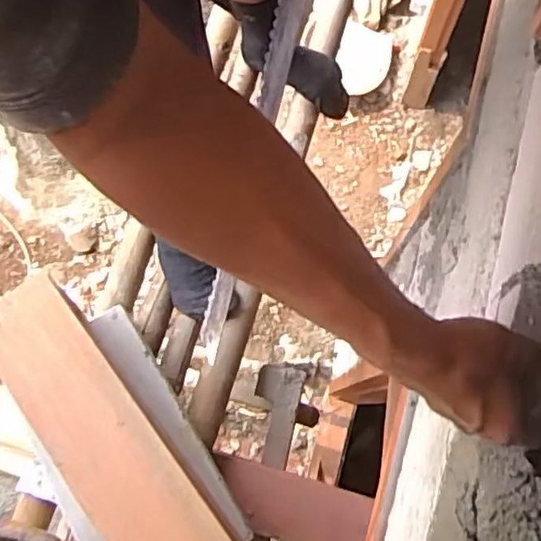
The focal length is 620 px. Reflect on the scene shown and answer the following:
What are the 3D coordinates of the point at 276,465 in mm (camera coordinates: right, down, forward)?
(11, 309, 1003)

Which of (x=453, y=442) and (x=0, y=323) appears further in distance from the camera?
(x=0, y=323)

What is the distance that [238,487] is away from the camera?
0.966m

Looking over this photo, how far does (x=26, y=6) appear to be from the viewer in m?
0.199

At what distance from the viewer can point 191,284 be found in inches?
38.88

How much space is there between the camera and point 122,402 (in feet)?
2.417

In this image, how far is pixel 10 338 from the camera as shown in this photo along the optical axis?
754 millimetres

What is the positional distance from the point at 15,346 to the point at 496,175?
570 millimetres

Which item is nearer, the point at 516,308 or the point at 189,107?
the point at 189,107

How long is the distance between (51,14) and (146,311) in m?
0.816

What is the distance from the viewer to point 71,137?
0.257m

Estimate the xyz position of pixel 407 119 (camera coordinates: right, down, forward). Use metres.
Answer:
(0.629, -0.696, 2.838)

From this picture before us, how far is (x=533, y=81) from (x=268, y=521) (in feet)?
2.393

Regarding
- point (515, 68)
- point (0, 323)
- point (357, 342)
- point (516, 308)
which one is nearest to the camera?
point (357, 342)

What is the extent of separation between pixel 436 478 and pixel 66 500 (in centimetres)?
56.4

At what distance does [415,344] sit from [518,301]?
11.4 centimetres

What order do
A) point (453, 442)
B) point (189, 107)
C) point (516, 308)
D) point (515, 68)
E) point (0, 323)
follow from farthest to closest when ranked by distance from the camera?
point (0, 323), point (515, 68), point (453, 442), point (516, 308), point (189, 107)

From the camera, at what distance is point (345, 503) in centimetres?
98.3

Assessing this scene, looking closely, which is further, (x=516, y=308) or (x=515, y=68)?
(x=515, y=68)

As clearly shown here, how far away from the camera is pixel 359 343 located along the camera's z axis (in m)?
0.331

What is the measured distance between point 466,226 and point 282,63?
0.761 feet

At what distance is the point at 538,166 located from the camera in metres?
0.439

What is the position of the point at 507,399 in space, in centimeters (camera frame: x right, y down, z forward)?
(13.6, 7.4, 35.7)
